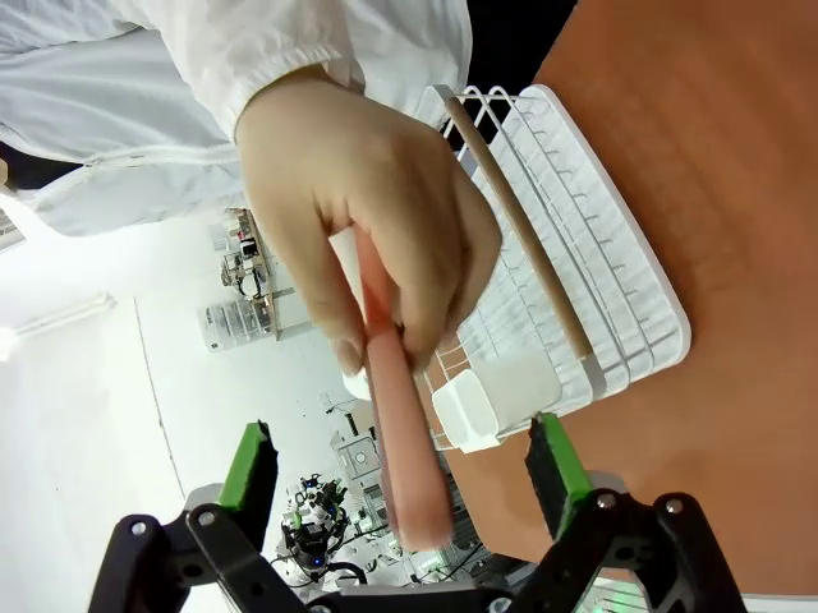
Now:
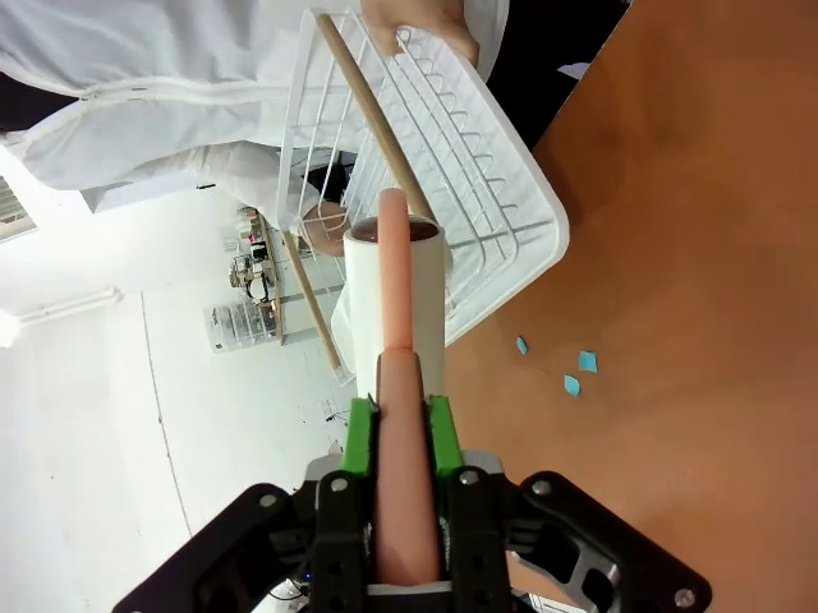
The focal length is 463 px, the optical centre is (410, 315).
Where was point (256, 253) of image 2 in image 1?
[246, 250]
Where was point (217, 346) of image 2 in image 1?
[213, 346]
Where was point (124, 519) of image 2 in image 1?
hidden
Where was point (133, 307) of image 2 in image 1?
[127, 312]
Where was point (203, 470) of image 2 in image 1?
[207, 470]
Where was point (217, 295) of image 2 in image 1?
[210, 295]
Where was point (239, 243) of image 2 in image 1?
[228, 241]
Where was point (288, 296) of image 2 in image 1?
[280, 291]
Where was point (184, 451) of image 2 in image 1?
[186, 452]
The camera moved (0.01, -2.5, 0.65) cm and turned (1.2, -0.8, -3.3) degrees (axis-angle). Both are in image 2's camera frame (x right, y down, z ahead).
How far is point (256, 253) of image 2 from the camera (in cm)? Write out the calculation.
Match in image 1: (246, 250)
Lens distortion: small
With the camera's turn undone = (246, 250) rotated by (-1.2, 0.8, 3.3) degrees = (257, 251)
Parallax in y = 251 − 253 = -2 px, too small to triangulate
Estimated depth ≈ 461.6 cm
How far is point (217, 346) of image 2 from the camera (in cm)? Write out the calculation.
Match in image 1: (213, 346)
Lens distortion: too large to triangulate
Estimated depth ≈ 482.6 cm
